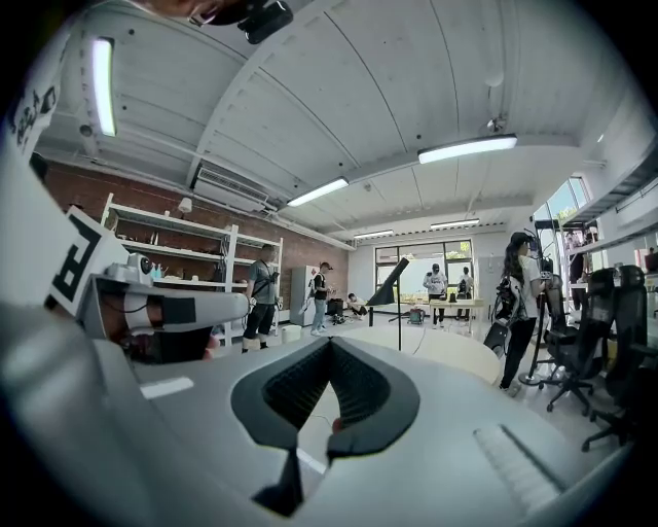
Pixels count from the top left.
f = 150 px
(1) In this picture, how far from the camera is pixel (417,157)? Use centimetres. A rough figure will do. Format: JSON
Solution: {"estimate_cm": 145}
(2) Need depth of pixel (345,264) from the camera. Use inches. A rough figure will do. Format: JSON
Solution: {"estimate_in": 222}
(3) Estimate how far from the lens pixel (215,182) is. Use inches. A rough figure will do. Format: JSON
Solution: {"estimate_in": 73}
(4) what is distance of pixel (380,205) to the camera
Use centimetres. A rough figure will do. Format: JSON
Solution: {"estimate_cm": 298}
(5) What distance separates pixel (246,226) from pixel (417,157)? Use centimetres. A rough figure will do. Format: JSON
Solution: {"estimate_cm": 307}
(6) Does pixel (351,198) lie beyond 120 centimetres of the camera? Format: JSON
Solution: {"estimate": true}
